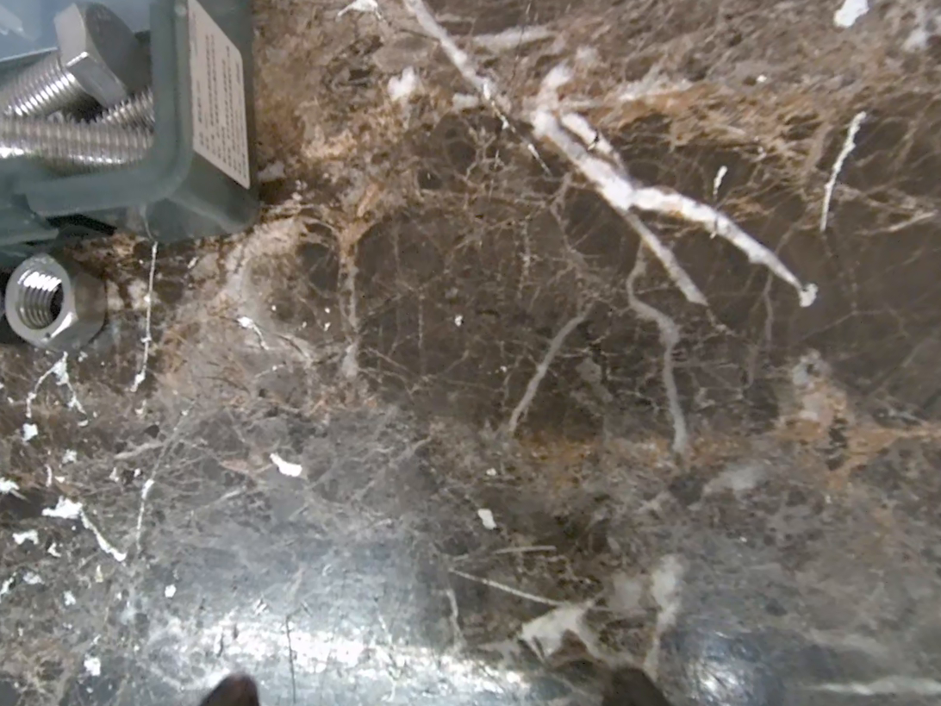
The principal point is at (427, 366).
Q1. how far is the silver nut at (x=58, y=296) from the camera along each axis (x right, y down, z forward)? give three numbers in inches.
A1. (-4.5, -0.8, 7.0)

